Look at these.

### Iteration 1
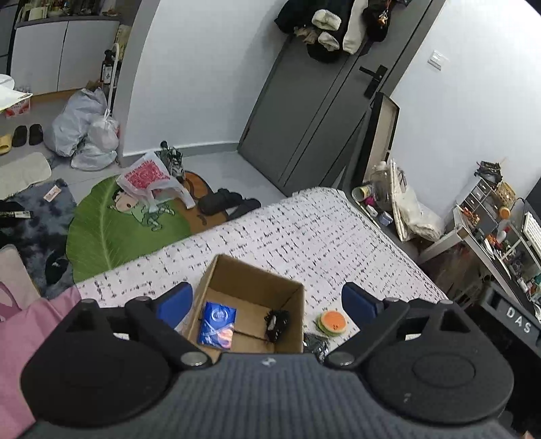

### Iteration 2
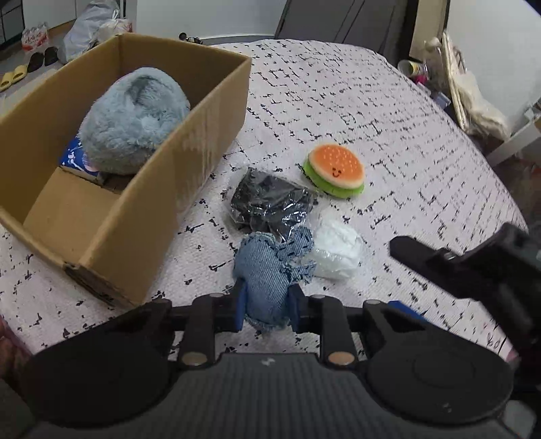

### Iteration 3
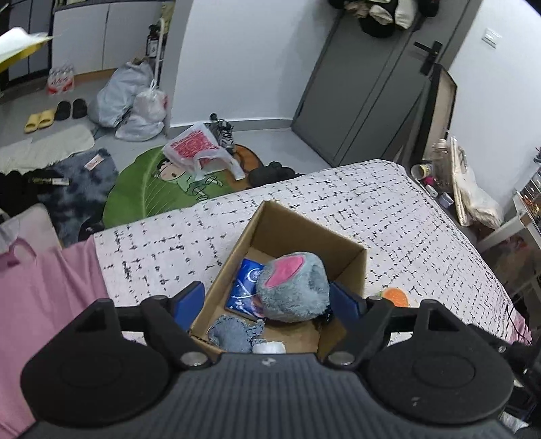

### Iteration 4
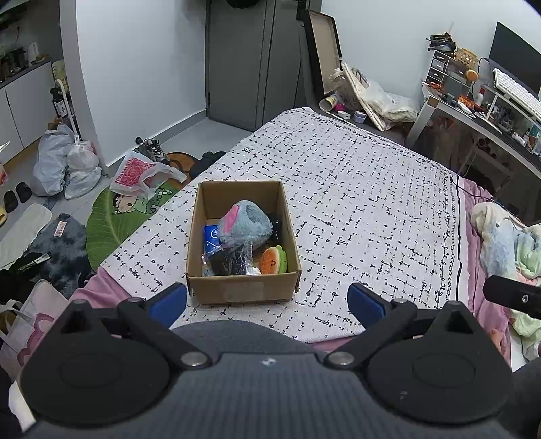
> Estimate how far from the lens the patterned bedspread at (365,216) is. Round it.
51cm.
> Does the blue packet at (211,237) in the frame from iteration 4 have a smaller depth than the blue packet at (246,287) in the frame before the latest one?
No.
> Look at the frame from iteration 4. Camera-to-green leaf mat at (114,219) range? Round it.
100cm.
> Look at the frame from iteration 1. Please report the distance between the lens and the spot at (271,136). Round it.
158cm.
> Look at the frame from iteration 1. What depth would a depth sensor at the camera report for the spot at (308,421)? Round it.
4cm.
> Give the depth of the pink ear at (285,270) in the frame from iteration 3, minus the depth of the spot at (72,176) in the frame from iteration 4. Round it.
-75cm.
